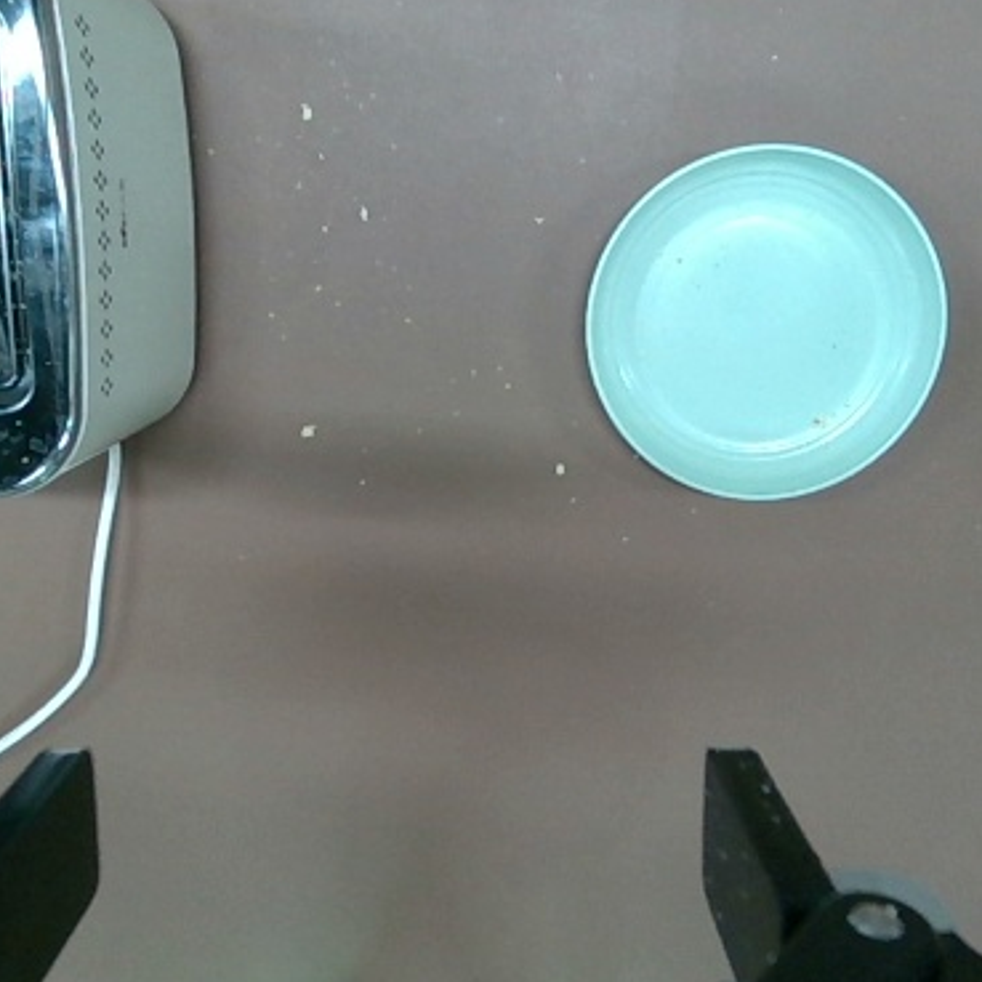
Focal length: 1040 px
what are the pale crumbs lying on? the brown tabletop
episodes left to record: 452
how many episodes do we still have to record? 452 episodes
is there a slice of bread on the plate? No, there are only a few small crumbs on it.
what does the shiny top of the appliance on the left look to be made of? polished metal, like chrome
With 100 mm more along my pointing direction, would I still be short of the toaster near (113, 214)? yes
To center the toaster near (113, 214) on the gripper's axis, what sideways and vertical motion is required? 150 mm left, 111 mm up
